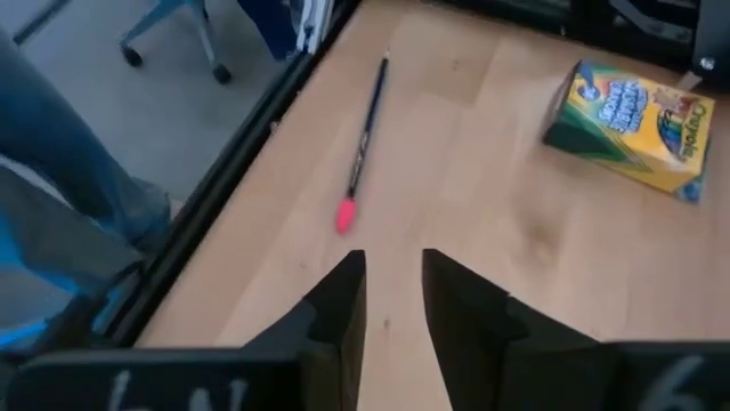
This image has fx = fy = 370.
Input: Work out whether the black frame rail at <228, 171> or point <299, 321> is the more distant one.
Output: The black frame rail at <228, 171>
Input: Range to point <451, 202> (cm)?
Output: 27.4 cm
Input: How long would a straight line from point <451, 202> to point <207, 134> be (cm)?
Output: 113.3 cm
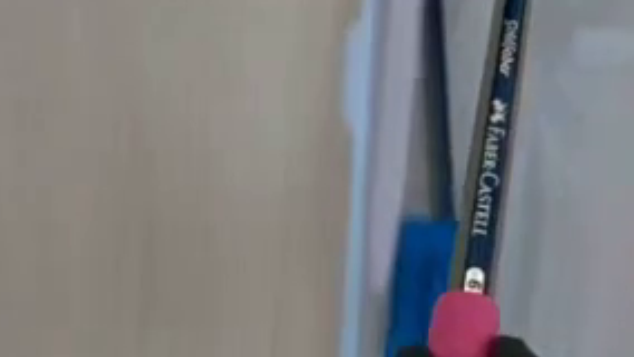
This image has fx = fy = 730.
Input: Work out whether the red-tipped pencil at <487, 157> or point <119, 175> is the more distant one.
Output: Point <119, 175>
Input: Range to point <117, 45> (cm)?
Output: 21.8 cm
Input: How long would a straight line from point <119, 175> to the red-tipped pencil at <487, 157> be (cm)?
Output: 12.8 cm
